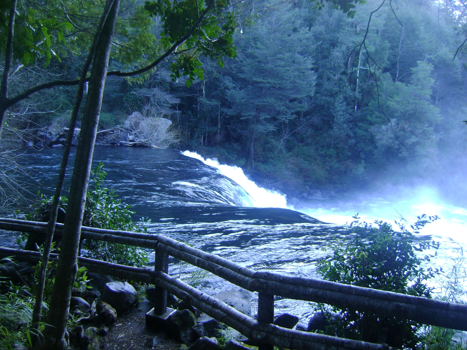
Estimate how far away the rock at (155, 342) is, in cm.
291.4
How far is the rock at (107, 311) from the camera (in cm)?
315.2
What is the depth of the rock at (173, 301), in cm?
361.3
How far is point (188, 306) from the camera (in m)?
3.342
